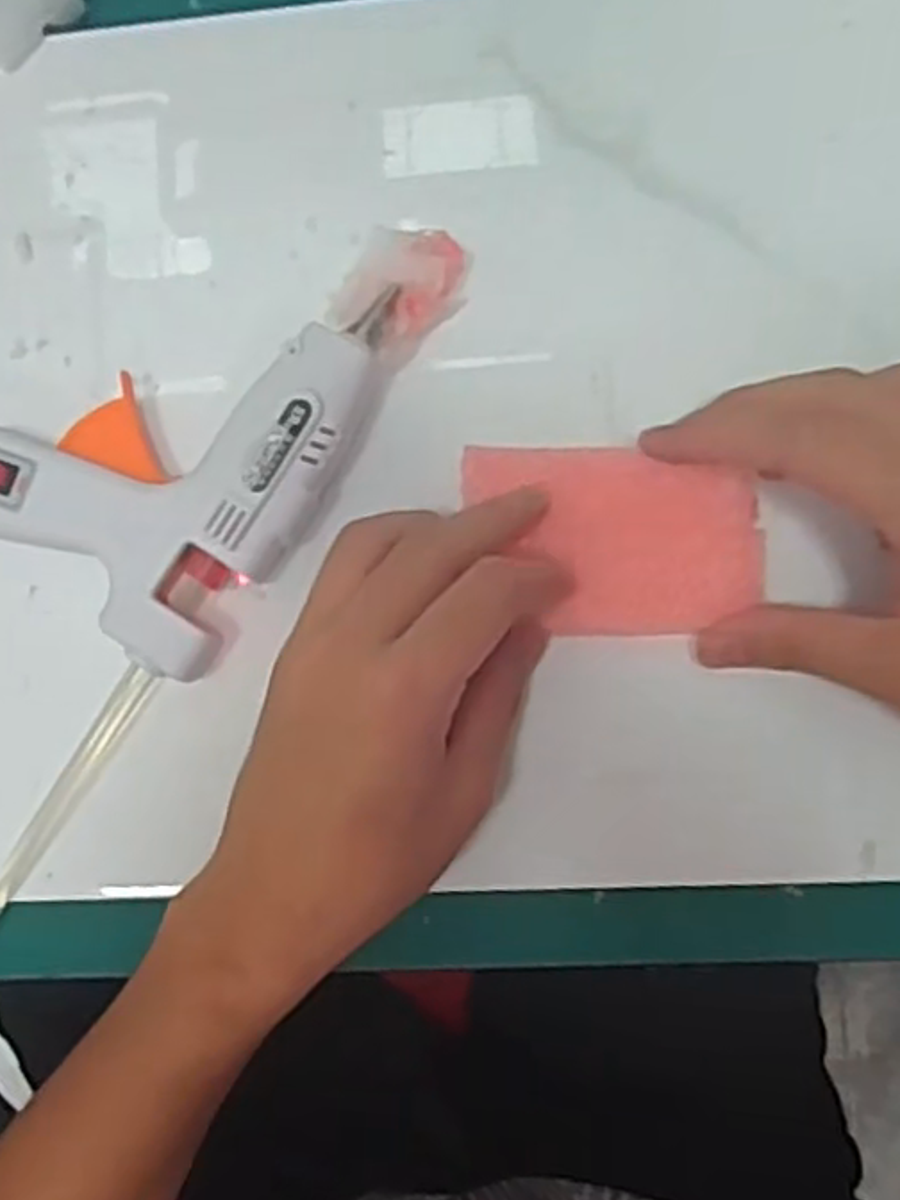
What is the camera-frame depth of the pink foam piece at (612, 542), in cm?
35.2
